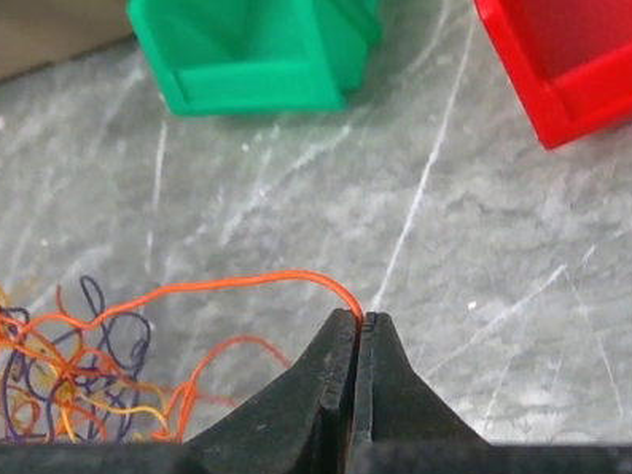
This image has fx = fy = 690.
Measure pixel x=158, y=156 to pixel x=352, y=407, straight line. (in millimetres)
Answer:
Roughly 396 millimetres.
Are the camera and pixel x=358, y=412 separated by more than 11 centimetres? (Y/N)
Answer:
N.
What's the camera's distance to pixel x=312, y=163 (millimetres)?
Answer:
Roughly 395 millimetres.
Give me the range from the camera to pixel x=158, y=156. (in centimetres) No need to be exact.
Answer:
Roughly 47 centimetres.
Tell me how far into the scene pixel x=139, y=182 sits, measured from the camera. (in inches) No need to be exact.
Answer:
Roughly 18 inches.
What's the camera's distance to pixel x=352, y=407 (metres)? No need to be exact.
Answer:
Roughly 0.09 metres.
